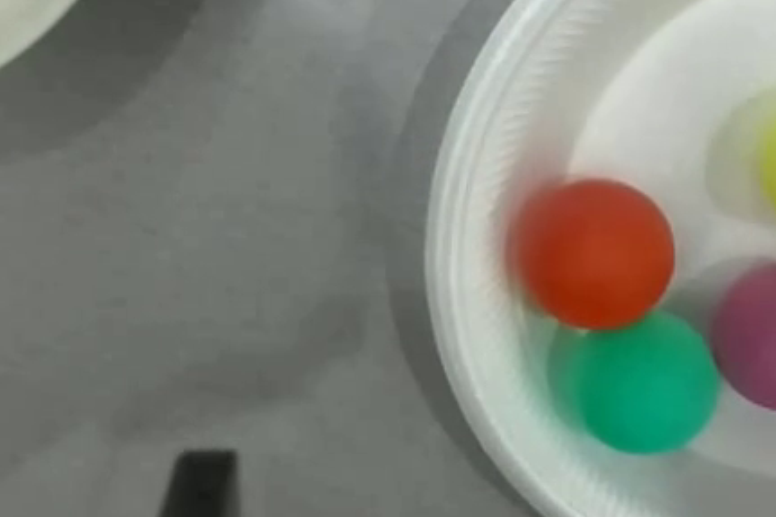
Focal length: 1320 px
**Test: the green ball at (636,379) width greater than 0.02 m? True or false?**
True

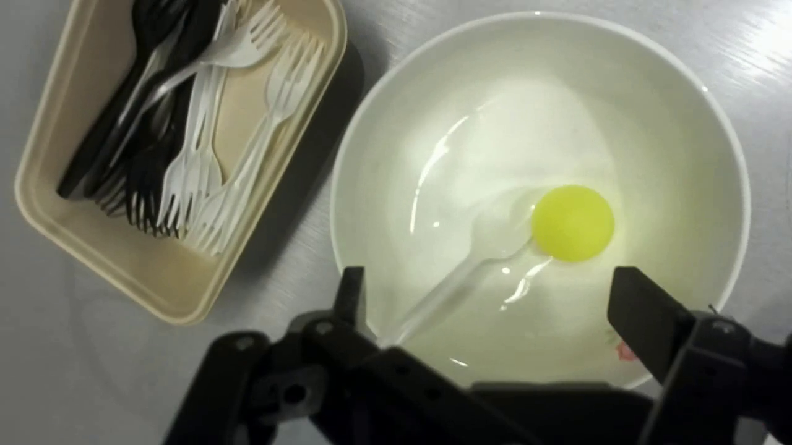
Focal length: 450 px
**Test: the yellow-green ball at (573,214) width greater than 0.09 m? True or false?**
False

